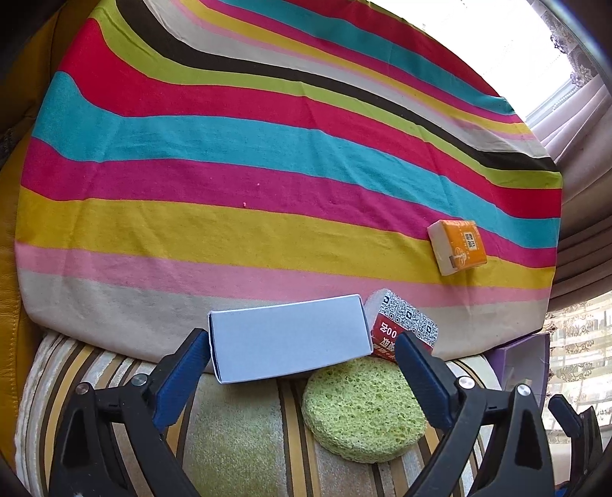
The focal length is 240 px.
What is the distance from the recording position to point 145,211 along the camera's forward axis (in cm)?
14.7

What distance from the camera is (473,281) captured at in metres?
0.224

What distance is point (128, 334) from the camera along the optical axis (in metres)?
0.120

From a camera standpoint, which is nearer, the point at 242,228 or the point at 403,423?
the point at 403,423

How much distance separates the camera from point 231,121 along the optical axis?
193mm

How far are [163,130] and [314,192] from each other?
159 millimetres

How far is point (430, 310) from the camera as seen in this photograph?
193 millimetres

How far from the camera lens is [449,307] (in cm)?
20.1

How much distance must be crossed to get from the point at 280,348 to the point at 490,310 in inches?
10.89

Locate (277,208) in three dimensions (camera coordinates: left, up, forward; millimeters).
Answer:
(19, 43, 178)

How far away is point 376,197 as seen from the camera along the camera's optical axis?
8.32 inches

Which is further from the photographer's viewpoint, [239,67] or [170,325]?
[239,67]

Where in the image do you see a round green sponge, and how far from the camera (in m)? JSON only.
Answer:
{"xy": [362, 409], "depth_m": 0.109}

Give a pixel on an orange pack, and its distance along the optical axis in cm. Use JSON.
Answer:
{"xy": [457, 247], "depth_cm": 18.9}

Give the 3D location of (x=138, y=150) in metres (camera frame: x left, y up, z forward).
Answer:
(0.148, 0.103, 0.157)

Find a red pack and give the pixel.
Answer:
(402, 325)

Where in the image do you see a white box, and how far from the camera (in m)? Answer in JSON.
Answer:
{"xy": [291, 338], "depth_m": 0.112}

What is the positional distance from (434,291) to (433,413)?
162 millimetres

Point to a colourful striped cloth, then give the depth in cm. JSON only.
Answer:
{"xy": [268, 172], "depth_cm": 18.6}

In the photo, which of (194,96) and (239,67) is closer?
(194,96)

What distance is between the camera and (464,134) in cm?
36.5

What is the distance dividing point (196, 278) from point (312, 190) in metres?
0.116
